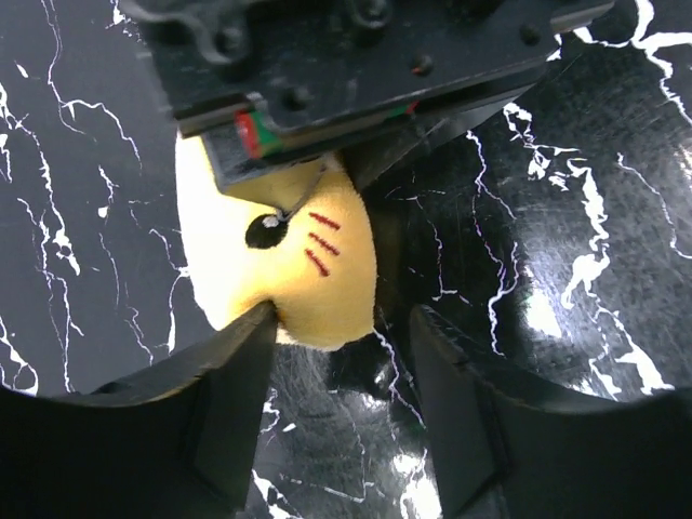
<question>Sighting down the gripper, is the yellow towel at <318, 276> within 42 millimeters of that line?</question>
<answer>yep</answer>
